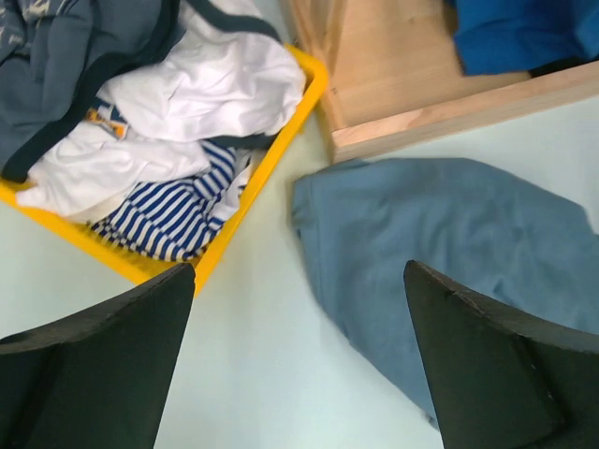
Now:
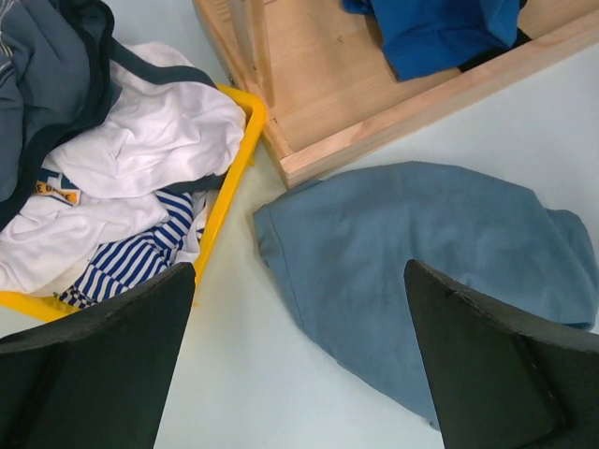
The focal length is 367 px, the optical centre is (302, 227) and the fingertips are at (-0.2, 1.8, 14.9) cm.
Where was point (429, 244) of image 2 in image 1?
[466, 240]
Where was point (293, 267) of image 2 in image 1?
[324, 242]
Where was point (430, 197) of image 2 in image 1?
[474, 197]
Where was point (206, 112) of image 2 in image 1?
[268, 69]
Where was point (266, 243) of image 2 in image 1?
[301, 213]
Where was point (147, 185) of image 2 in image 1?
[194, 133]
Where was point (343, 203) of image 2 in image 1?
[385, 188]
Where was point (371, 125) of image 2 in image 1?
[430, 114]
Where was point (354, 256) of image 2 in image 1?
[385, 242]
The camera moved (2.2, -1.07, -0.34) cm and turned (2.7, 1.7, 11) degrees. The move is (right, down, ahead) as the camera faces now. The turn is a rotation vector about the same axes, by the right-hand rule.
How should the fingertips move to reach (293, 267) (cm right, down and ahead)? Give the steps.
Match in image 1: (324, 242)
Lens distortion: small
Corrected for the turn = (324, 242) rotated by (-2.7, -1.7, -11) degrees = (317, 256)
Disparity in x = 317 − 293 = 24 px
Pixels from centre = 317 − 302 = 15 px
Depth = (focal length × move right − pixels from centre × move ahead) / disparity = (367 × 2.2 − 15 × (-0.34)) / 24 = (807.4 − (-5.1)) / 24 = 812.5 / 24 = 33.9 cm
Right of the camera = (x − centre x) × depth / focal length = (293 − 302) × 33.9 / 367 = -0.8 cm
Down from the camera = (y − centre y) × depth / focal length = (267 − 227) × 33.9 / 367 = 3.7 cm
From the fingertips = (right, down, depth) − fingertips = (-0.8, 3.7, 33.9) − (-0.2, 1.8, 14.9) = (-0.6, 1.9, 19.0) cm
Would closing now pinch that exact spot? no
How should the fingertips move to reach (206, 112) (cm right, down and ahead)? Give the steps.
Match in image 1: (268, 69)
Lens distortion: small
Corrected for the turn = (268, 69) rotated by (-2.7, -1.7, -11) degrees = (230, 99)
Disparity in x = 230 − 206 = 24 px
Pixels from centre = 230 − 302 = -72 px
Depth = (focal length × move right − pixels from centre × move ahead) / disparity = (367 × 2.2 − (-72) × (-0.34)) / 24 = (807.4 − 24.48) / 24 = 782.92 / 24 = 32.6 cm
Right of the camera = (x − centre x) × depth / focal length = (206 − 302) × 32.6 / 367 = -8.5 cm
Down from the camera = (y − centre y) × depth / focal length = (112 − 227) × 32.6 / 367 = -10.2 cm
From the fingertips = (right, down, depth) − fingertips = (-8.5, -10.2, 32.6) − (-0.2, 1.8, 14.9) = (-8.3, -12.0, 17.7) cm
Would closing now pinch that exact spot? no
